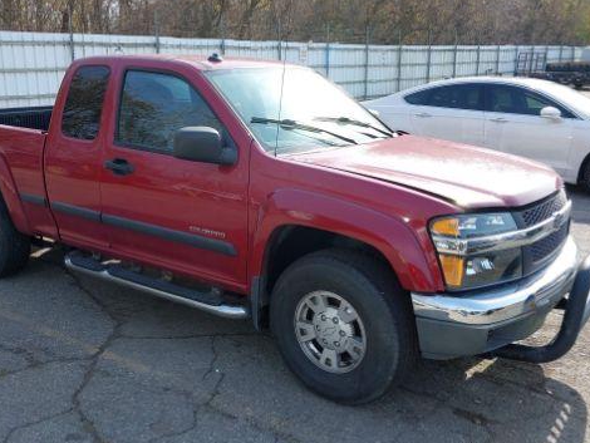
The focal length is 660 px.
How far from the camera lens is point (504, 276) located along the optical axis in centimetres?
339

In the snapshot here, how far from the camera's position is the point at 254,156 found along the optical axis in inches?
147

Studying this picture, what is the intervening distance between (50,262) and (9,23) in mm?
14303

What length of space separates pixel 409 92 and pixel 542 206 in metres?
6.92

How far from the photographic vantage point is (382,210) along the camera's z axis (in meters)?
3.28

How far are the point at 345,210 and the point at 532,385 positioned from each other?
1.61 m

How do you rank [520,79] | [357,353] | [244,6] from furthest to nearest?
[244,6], [520,79], [357,353]

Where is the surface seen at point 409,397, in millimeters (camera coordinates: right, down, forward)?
(648, 995, 3742)

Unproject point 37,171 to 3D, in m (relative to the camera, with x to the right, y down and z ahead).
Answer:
(-1.96, -0.38, 4.88)

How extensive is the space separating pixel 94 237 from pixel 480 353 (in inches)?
110

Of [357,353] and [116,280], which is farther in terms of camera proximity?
[116,280]

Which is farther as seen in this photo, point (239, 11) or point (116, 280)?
point (239, 11)

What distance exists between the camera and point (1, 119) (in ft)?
20.7

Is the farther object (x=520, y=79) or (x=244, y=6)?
(x=244, y=6)

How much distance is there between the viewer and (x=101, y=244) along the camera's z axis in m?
4.66

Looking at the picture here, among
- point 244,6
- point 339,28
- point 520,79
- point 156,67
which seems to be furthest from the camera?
point 339,28

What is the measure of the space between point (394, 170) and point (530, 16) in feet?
164

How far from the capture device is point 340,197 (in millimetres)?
3403

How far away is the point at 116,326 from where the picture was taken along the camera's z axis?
459 centimetres

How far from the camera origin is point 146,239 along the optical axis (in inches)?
171

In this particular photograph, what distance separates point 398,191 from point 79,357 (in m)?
2.30

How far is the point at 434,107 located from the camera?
32.5ft

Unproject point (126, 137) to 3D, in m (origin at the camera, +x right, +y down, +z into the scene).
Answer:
(-1.13, -0.57, 4.35)
